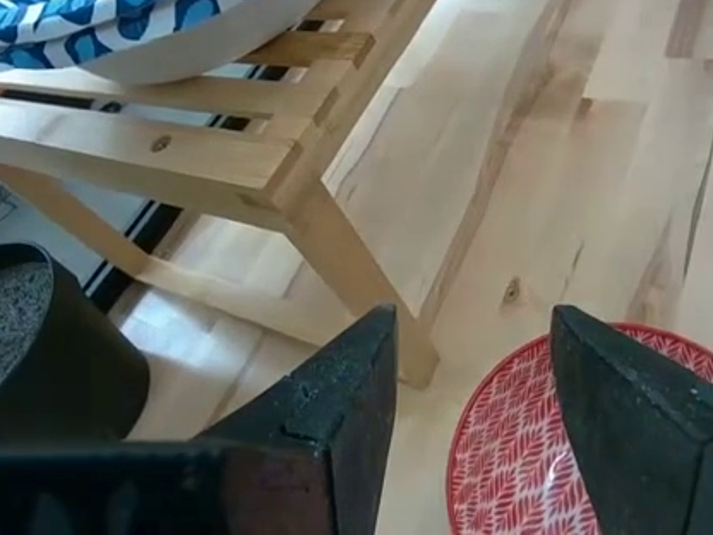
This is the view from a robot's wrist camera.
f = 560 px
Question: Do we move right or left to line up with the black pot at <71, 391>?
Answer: left

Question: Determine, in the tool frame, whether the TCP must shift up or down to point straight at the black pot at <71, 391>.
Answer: down

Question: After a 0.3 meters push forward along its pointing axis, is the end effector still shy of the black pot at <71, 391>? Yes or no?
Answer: no

